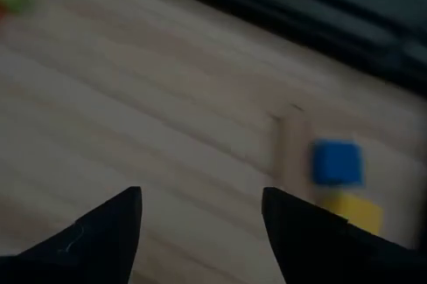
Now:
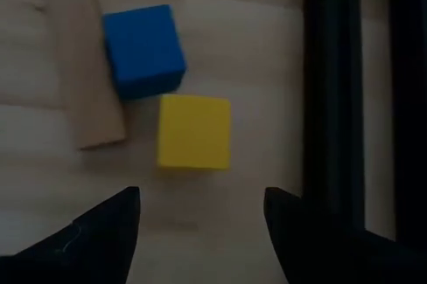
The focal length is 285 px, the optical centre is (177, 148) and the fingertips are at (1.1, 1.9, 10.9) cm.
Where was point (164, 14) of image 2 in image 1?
[353, 150]
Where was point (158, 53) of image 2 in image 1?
[346, 169]
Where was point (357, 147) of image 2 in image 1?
out of view
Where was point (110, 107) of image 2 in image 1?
[304, 185]
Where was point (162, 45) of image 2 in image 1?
[349, 166]
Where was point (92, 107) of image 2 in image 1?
[292, 181]
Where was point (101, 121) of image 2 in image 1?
[295, 190]
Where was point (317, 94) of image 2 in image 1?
out of view
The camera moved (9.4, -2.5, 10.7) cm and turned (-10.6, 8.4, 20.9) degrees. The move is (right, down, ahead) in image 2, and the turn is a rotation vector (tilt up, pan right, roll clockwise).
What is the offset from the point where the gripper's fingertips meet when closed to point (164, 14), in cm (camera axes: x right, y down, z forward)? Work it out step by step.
In image 1: (353, 150)
Lens distortion: small
Without the rotation = (353, 150) rotated by (10.6, -8.4, -20.9) degrees = (286, 46)
Shift in x = 286 − 164 = 122 px
Pixels from centre = 286 − 177 = 109 px
Depth = (focal length × move right − pixels from centre × move ahead) ÷ shift = (285 × 9.4 − 109 × 10.7) ÷ 122 = (2679 − 1166.3) ÷ 122 = 1512.7 ÷ 122 = 12.4 cm
Right of the camera = (x − centre x) × depth ÷ focal length = (164 − 177) × 12.4 ÷ 285 = -0.6 cm
Down from the camera = (y − centre y) × depth ÷ focal length = (14 − 148) × 12.4 ÷ 285 = -5.8 cm
Offset = (right, down, depth) − fingertips = (-0.6, -5.8, 12.4) − (1.1, 1.9, 10.9) = (-1.7, -7.7, 1.5) cm
Between the fingers? no
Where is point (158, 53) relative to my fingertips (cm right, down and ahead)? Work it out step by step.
In image 1: (346, 169)
Lens distortion: small
Without the rotation = (346, 169) rotated by (10.6, -8.4, -20.9) degrees = (285, 66)
Shift in x = 285 − 158 = 127 px
Pixels from centre = 285 − 177 = 108 px
Depth = (focal length × move right − pixels from centre × move ahead) ÷ shift = (285 × 9.4 − 108 × 10.7) ÷ 127 = (2679 − 1155.6) ÷ 127 = 1523.4 ÷ 127 = 12.0 cm
Right of the camera = (x − centre x) × depth ÷ focal length = (158 − 177) × 12.0 ÷ 285 = -0.8 cm
Down from the camera = (y − centre y) × depth ÷ focal length = (53 − 148) × 12.0 ÷ 285 = -4.0 cm
Offset = (right, down, depth) − fingertips = (-0.8, -4.0, 12.0) − (1.1, 1.9, 10.9) = (-1.9, -5.9, 1.1) cm
Between the fingers? no
